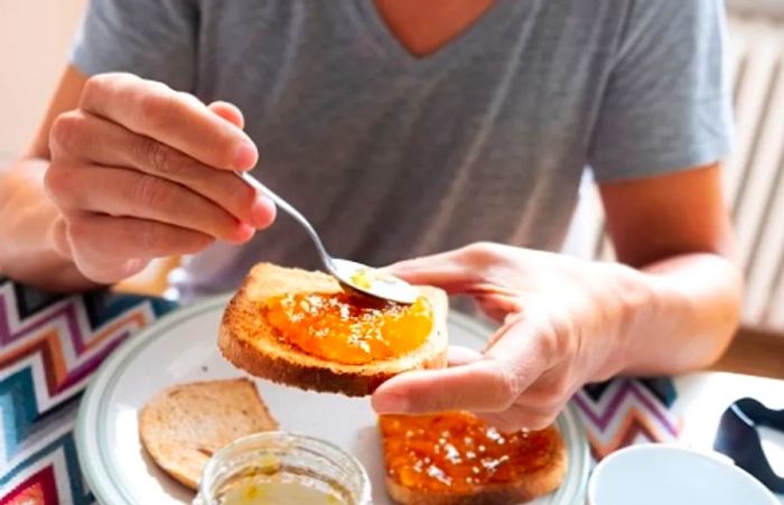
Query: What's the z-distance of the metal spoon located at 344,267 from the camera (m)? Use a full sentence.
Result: The metal spoon located at 344,267 sits 0.702m from the camera.
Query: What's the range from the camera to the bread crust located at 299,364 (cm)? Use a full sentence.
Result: The camera sees the bread crust located at 299,364 at a depth of 62.5cm.
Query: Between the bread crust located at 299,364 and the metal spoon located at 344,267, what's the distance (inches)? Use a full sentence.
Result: The straight-line distance between the bread crust located at 299,364 and the metal spoon located at 344,267 is 3.4in.
